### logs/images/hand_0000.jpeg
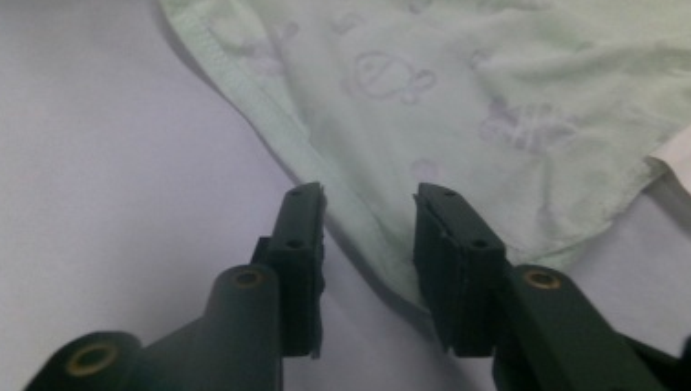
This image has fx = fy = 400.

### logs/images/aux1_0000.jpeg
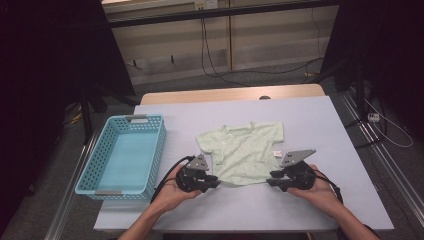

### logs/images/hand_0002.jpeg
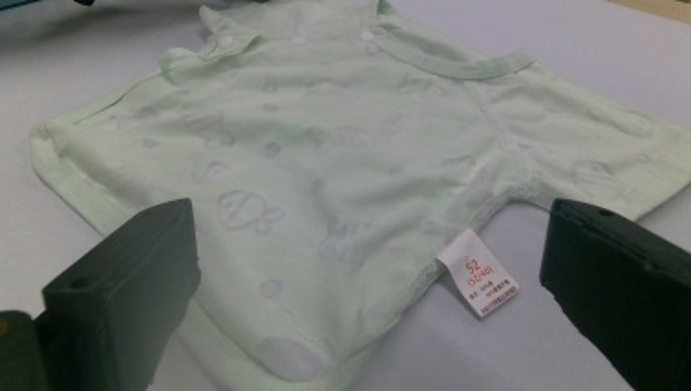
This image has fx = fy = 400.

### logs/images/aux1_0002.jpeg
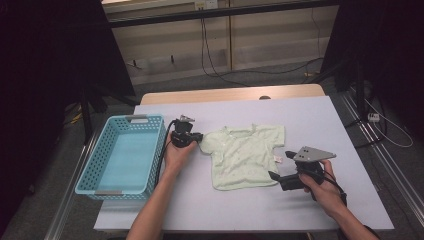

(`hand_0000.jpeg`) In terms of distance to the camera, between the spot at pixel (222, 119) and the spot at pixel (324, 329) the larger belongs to the spot at pixel (222, 119).
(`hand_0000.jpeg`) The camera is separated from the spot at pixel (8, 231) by 12.4 centimeters.
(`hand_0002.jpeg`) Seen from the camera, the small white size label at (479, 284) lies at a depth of 14.5 centimeters.
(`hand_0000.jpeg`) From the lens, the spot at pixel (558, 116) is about 11.4 centimeters away.
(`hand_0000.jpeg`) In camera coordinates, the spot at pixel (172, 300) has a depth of 11.2 centimeters.
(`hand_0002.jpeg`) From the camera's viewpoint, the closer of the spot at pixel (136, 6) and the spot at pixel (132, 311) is the spot at pixel (132, 311).
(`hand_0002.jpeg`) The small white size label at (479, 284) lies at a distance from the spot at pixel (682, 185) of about 10.9 centimeters.
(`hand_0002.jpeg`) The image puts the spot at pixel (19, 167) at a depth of 19.0 centimeters.
